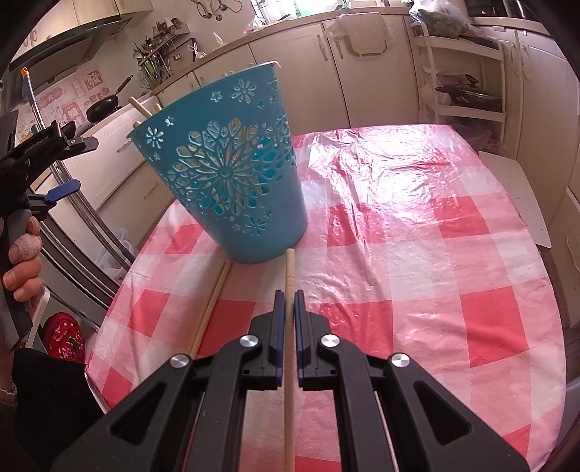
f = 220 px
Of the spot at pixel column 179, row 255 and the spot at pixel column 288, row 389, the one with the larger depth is the spot at pixel column 179, row 255.
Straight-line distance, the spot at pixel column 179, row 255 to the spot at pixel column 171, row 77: 1.325 m.
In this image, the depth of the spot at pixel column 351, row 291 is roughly 0.164 m.
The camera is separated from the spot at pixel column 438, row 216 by 0.180 m.
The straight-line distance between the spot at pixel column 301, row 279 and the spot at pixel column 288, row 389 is 0.098 m.
